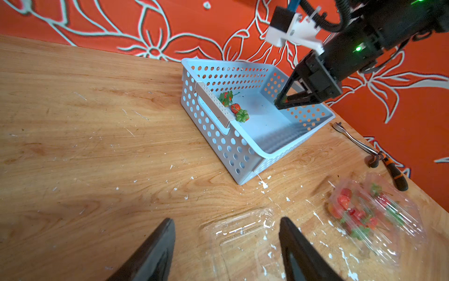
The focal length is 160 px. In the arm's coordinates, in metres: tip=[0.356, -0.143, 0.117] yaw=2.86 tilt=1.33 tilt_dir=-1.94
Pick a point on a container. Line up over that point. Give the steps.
Container: at (250, 144)
Where the gripper would land: (192, 265)
Offset right in the picture ≈ 0.036 m
Offset up in the picture ≈ 0.093 m
Picture right, in the arm's axes = (cos(yaw), sin(yaw)) = (cos(2.86), sin(2.86)) = (-0.961, 0.278)
Picture up, in the arm's axes = (-sin(yaw), cos(yaw)) = (-0.278, -0.961)
Move = offset right × picture right + offset up × picture up = 0.036 × (-0.961, 0.278) + 0.093 × (-0.278, -0.961) = (-0.060, -0.079) m
Goal = tip + move = (0.356, -0.143) + (-0.060, -0.079) = (0.296, -0.222) m
Distance to move = √((-0.060)² + (-0.079)²) = 0.099 m
Lined up already (within 0.02 m)? 0.099 ≥ 0.02, so no
